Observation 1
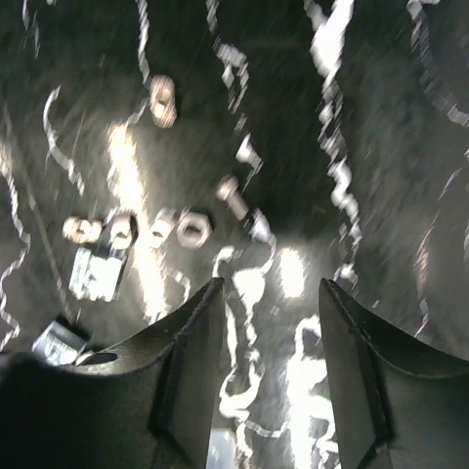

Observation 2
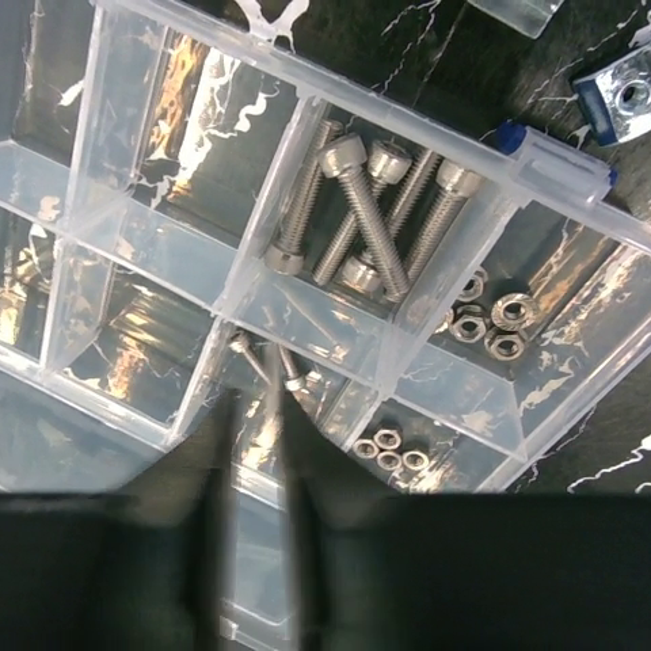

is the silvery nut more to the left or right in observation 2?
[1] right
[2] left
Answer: [1]
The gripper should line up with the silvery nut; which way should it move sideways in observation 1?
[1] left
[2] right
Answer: [1]
